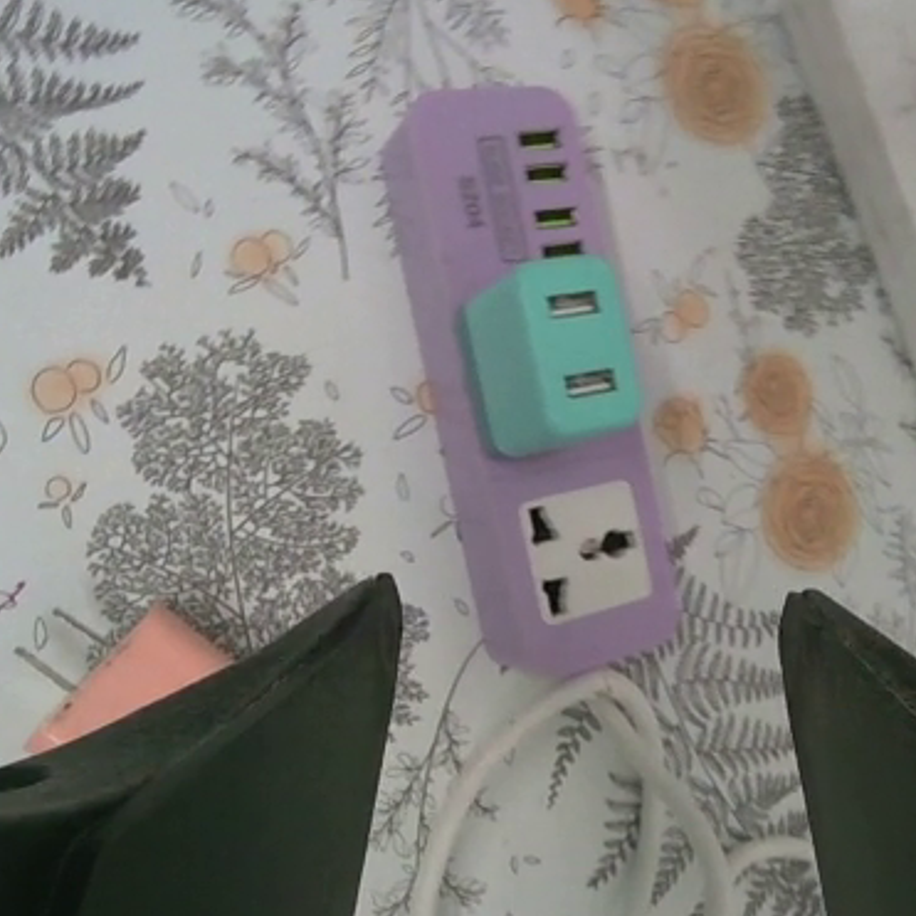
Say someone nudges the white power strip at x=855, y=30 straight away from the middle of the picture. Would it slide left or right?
Right.

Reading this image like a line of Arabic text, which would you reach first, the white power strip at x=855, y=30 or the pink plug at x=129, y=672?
The white power strip.

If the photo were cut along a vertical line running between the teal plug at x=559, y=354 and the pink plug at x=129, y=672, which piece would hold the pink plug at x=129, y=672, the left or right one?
Left.

